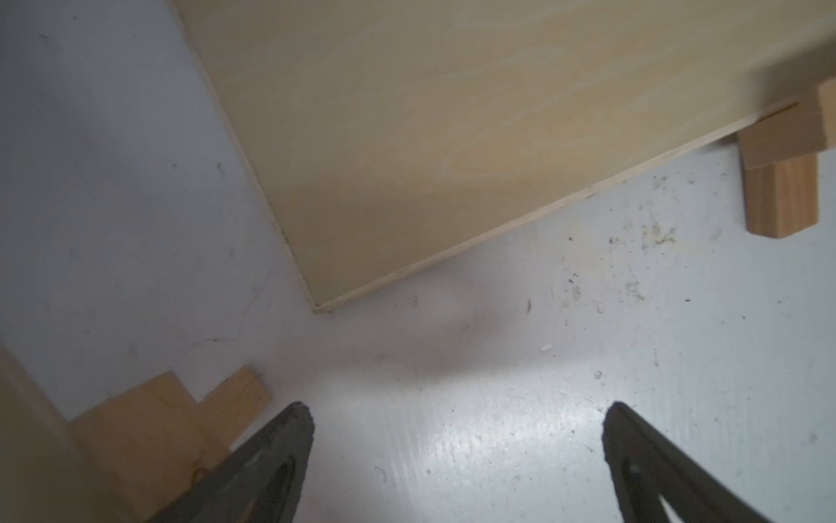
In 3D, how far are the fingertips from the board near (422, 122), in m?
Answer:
0.115
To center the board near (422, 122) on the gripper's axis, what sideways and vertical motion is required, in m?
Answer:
0.005 left and 0.085 up
